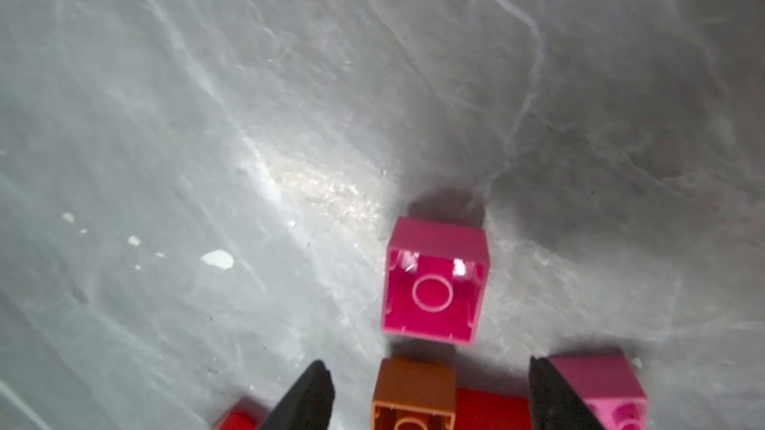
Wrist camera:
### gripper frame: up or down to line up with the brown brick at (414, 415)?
Move the gripper down.

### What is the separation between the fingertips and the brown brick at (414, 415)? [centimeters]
The brown brick at (414, 415) is 4.9 cm away.

